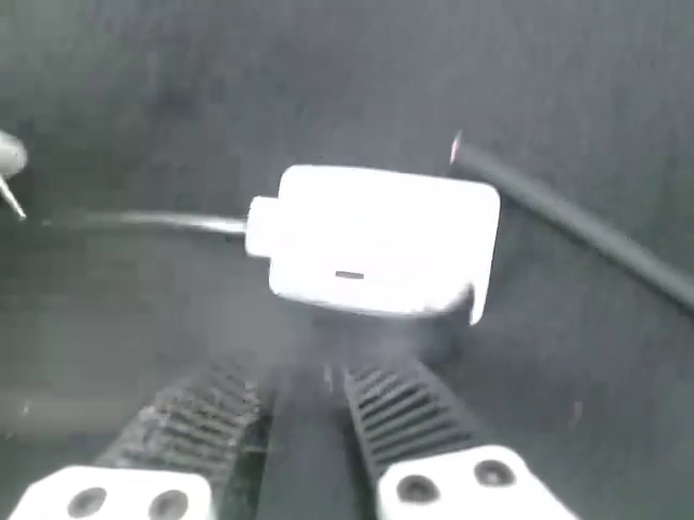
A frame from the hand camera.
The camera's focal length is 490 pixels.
**Question:** How far does the white outlet socket seen at (375, 238) lie from the point of view of this shot, in inches?
**Answer:** approximately 4.6 inches

**Question:** Tell me how far into the scene the spot at (495, 139) sits, measured from the camera. In inches, please.
**Answer:** approximately 4.9 inches

**Question:** Compute the norm of the vector from the spot at (251, 187) to the white outlet socket seen at (375, 238). In inches, please.
**Answer:** approximately 1.4 inches

